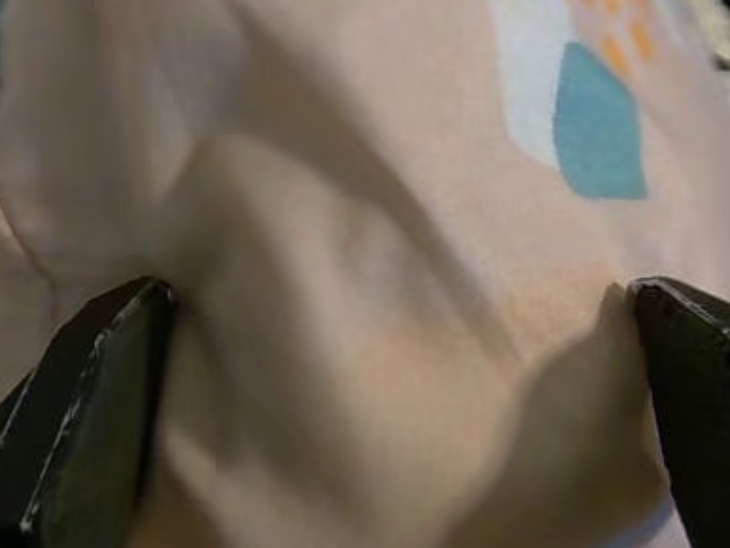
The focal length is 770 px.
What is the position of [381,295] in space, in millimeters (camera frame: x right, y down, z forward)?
(2, 2, 92)

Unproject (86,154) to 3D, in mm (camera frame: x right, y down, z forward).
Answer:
(-37, -16, 101)

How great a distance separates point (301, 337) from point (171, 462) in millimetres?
24

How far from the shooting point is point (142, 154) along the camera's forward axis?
0.097 metres

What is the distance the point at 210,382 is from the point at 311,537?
0.86 inches

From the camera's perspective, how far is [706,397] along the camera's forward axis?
9.0 cm

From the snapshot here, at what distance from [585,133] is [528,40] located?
0.017 meters

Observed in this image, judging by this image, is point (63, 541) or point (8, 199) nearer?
point (63, 541)

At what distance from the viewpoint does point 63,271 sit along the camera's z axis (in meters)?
0.106

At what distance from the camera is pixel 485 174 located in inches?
3.89

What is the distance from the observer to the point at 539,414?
9.7 centimetres

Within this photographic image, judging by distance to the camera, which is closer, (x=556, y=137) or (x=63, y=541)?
(x=63, y=541)

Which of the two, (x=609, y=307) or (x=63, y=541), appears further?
(x=609, y=307)

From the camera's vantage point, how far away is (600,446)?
10.3 centimetres

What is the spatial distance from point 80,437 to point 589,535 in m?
0.069

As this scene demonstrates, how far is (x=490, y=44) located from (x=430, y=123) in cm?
1.9

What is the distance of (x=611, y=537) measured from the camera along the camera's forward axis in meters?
0.110

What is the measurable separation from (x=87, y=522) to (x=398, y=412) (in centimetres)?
3.5

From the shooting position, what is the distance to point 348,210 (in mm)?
92

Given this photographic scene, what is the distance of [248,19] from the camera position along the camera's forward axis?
90mm

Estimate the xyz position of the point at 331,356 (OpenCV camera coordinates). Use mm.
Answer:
(-4, 9, 88)
